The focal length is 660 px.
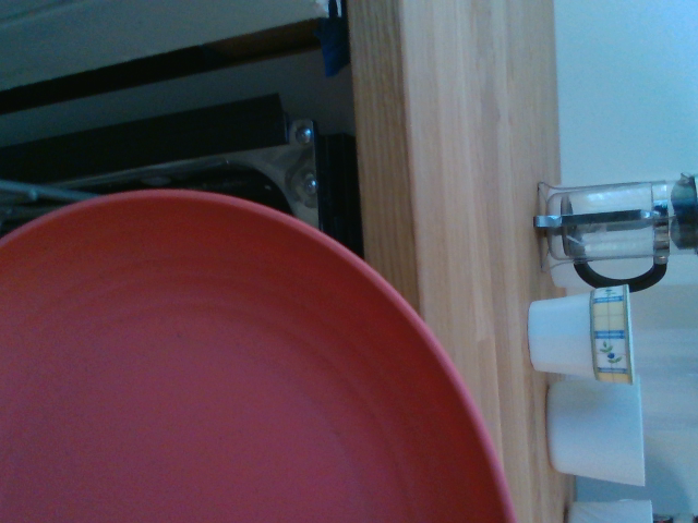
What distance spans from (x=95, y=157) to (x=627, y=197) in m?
0.47

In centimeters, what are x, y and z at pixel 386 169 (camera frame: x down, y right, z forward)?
(-3.8, 1.6, 29.1)

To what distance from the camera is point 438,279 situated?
1.034 ft

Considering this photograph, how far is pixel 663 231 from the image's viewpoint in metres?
0.60

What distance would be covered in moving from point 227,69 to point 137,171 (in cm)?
8.0

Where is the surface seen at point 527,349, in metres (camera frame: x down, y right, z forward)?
(0.077, 0.145, 0.546)

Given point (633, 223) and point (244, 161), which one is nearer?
point (244, 161)

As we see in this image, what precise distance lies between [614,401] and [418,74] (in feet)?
1.36

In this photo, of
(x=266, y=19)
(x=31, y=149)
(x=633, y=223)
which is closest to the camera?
(x=266, y=19)

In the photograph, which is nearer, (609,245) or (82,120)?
(82,120)

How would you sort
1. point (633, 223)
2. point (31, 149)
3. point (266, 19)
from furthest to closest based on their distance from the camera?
point (633, 223) > point (31, 149) > point (266, 19)

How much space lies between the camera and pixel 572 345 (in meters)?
0.54

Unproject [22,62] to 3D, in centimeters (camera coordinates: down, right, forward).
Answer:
(-9.5, -16.2, 32.9)

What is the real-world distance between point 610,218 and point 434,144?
36.2 centimetres

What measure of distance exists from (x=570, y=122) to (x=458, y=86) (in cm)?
60.5

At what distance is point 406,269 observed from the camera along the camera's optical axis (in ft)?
0.95

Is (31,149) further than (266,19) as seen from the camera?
Yes

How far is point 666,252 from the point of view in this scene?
2.013ft

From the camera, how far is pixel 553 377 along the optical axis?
67.5 centimetres

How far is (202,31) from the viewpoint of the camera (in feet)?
0.99

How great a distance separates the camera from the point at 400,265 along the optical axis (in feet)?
0.95

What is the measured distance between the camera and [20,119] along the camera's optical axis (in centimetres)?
40.6

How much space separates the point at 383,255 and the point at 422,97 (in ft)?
0.26
